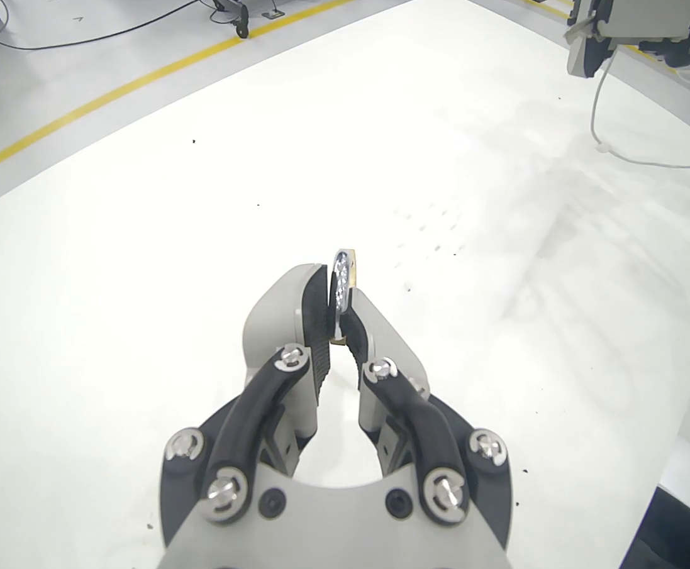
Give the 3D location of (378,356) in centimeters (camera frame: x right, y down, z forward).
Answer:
(1.1, 2.4, 9.7)

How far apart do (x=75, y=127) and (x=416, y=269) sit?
2026 millimetres

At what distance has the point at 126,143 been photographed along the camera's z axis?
0.319 metres

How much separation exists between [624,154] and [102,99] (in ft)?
7.284

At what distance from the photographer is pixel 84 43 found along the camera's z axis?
182.5cm

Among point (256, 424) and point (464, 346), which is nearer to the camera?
point (256, 424)

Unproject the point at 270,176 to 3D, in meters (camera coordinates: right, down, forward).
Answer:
(-0.077, -0.110, 0.310)

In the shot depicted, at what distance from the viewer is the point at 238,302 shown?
248 mm

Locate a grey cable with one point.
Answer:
(592, 120)

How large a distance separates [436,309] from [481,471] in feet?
0.630

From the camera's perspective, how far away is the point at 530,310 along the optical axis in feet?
0.857

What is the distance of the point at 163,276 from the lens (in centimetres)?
25.4

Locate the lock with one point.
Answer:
(341,276)

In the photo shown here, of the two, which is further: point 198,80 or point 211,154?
point 198,80

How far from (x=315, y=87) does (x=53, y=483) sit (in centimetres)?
46.3

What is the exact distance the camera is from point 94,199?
28.4cm

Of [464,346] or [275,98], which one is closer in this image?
[464,346]

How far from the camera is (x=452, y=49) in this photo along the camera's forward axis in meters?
0.442

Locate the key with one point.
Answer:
(577, 27)

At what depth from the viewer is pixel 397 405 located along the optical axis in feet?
0.263
